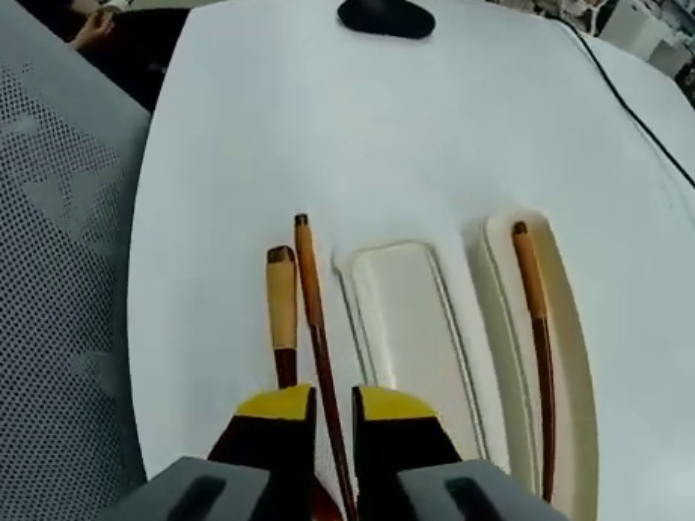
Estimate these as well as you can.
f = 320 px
closer to viewer the white table near (463,119) vs the surface at (321,410)	surface at (321,410)
the wooden spoon depth (from camera) (centimetres)	15.8
camera range to the surface at (397,393) (centimetres)	9.9
farther from viewpoint the black mouse vs the surface at (484,306)	black mouse
